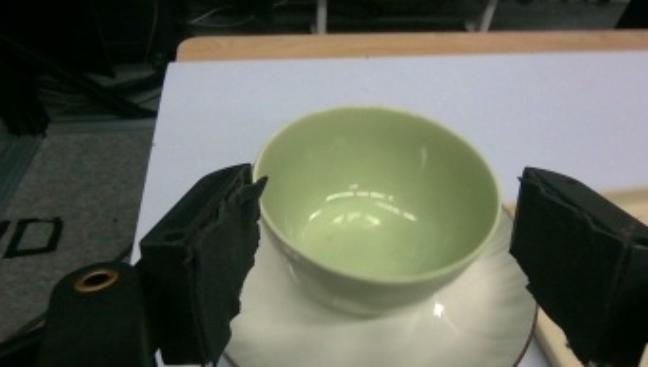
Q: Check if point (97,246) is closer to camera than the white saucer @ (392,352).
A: No.
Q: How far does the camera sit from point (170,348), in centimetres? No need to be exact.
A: 7 centimetres from the camera.
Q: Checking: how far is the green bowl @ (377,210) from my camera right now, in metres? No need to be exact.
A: Around 0.26 metres.
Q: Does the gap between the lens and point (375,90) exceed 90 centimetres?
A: No.
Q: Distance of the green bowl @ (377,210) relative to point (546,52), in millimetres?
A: I'd say 394 millimetres.
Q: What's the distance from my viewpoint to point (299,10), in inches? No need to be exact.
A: Close to 73 inches.
